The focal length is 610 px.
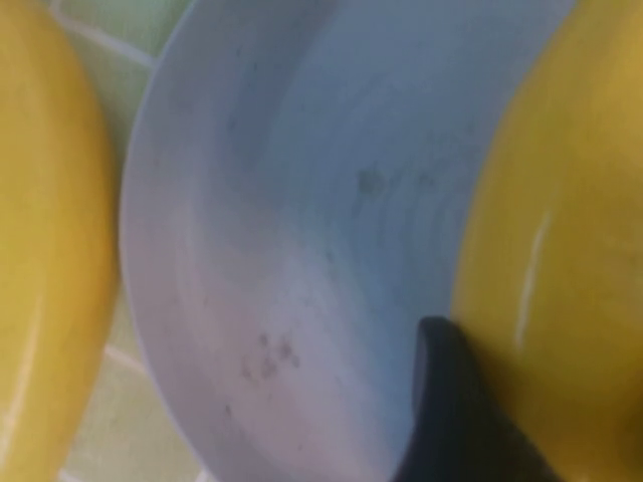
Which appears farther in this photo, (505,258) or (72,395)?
(72,395)

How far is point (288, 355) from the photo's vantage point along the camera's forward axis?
7.20 inches

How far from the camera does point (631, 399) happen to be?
0.112 meters

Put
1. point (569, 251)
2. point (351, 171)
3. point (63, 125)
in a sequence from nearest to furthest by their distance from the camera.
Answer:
1. point (569, 251)
2. point (63, 125)
3. point (351, 171)

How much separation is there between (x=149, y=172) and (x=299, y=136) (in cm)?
4.5

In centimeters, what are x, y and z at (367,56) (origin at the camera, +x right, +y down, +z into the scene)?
(1.4, -5.8, 18.1)

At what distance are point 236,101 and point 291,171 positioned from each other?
0.084ft

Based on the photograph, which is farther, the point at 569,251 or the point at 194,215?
the point at 194,215

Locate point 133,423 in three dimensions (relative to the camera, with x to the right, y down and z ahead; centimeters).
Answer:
(-5.7, 5.2, 18.8)

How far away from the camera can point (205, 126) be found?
7.01 inches

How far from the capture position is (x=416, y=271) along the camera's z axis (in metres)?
0.183

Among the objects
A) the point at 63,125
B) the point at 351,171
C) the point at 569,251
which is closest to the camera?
the point at 569,251

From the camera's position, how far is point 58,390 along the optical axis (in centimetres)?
16.6

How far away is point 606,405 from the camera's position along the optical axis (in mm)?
120

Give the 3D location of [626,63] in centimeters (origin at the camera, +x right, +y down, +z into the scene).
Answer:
(5.7, -3.6, 11.5)

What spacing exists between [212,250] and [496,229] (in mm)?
89

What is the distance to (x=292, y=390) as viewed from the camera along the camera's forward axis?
184 mm

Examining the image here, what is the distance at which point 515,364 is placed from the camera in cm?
11.5

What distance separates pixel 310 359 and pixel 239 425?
2.8 cm

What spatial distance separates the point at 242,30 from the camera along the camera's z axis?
0.582 feet

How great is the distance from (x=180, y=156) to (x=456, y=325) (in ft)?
0.329

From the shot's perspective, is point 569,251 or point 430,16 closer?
point 569,251

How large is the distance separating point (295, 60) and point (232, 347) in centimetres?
8.7
